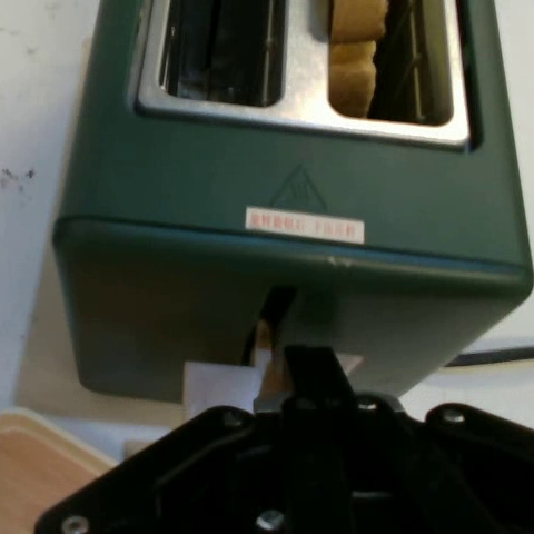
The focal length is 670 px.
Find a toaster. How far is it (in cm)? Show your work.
Position in the image: (229, 205)
Opposite edges: (62, 200), (522, 200)
Size in pixels = 522 − 62 = 460 px
Physical size ≈ 12.3 cm
Depth = focal length × physical size / size in pixels = 670 × 12.3 / 460 = 17.9 cm
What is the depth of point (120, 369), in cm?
26.3
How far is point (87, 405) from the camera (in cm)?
30.7
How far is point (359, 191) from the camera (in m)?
0.177
